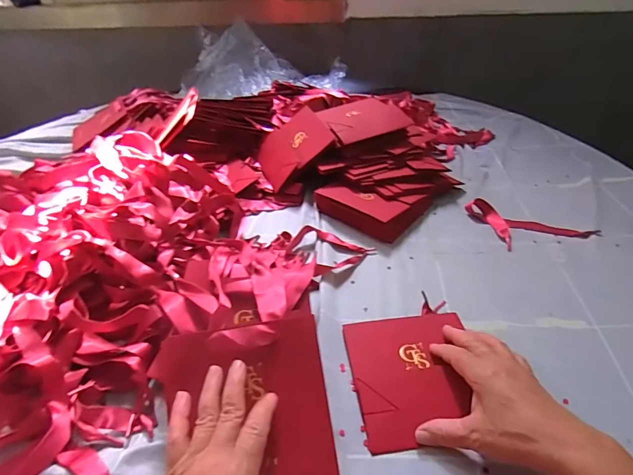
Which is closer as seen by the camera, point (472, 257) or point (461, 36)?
point (472, 257)

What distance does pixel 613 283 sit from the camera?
20.21 inches

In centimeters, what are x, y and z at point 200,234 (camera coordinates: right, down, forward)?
(-16.2, -0.4, 53.6)

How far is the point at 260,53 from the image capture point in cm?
116.5

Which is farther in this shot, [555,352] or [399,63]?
[399,63]

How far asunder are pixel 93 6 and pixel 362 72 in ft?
3.753

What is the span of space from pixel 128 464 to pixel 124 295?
0.185 meters

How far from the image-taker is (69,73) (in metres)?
1.516

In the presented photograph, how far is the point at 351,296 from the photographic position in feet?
1.615

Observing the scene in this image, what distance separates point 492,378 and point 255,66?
3.623ft

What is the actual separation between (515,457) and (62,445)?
38.5 centimetres

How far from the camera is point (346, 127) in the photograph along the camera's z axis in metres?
0.679

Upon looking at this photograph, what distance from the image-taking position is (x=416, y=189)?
2.050 ft

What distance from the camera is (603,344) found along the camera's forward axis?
431mm

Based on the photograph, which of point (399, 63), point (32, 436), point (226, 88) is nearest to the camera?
point (32, 436)

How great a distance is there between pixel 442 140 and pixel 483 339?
0.565 m

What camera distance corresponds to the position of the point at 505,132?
90.7cm

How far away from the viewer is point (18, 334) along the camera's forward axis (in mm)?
382

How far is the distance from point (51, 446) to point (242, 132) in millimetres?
605

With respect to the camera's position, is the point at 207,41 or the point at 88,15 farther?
the point at 88,15

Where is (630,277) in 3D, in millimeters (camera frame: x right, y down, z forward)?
(425, 54, 520)

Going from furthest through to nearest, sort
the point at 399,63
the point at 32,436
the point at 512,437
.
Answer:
the point at 399,63, the point at 32,436, the point at 512,437

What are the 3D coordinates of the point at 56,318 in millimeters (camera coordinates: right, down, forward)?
(-274, 85, 405)
